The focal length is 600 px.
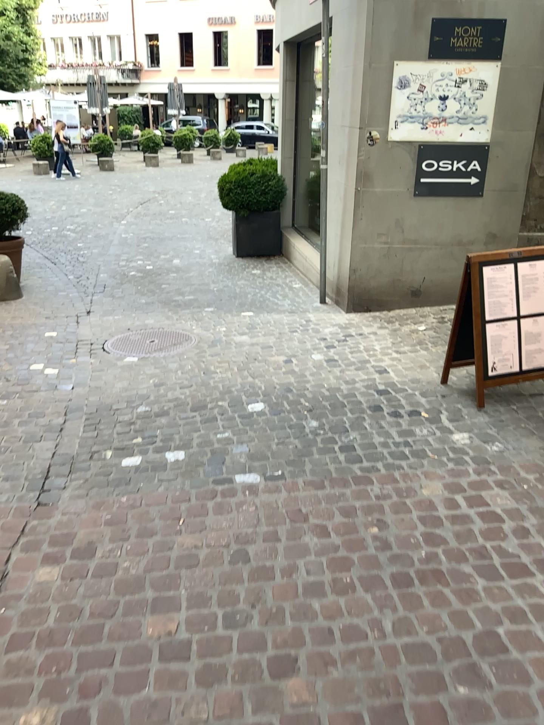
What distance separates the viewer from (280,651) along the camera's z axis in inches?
71.3

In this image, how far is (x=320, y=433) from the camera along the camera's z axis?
10.4ft

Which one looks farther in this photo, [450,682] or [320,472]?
[320,472]

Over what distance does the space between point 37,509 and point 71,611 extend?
2.25 feet

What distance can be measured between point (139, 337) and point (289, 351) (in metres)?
1.24

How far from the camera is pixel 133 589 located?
6.88 feet

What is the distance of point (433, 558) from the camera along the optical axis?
86.4 inches

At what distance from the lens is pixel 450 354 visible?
362cm

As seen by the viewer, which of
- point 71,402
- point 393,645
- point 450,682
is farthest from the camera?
point 71,402

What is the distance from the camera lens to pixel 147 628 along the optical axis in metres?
1.92

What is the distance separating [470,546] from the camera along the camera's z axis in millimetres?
2244

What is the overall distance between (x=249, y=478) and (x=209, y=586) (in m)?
0.72

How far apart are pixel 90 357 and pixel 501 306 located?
110 inches

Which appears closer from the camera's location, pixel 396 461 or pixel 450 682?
pixel 450 682

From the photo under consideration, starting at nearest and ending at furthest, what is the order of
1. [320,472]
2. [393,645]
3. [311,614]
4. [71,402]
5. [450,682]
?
[450,682], [393,645], [311,614], [320,472], [71,402]

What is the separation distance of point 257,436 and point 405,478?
82 centimetres

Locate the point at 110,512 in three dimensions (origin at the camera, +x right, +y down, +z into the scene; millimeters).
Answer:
(-673, 664, 2539)

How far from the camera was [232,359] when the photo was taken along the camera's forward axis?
4.24 m

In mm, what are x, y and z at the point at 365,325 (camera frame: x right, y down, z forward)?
(762, -233, 4871)

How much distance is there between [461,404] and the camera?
11.3 feet

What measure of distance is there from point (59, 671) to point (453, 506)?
157 centimetres

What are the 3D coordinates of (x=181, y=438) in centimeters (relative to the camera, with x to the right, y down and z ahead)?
(-47, 44, 316)

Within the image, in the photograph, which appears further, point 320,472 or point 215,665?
point 320,472
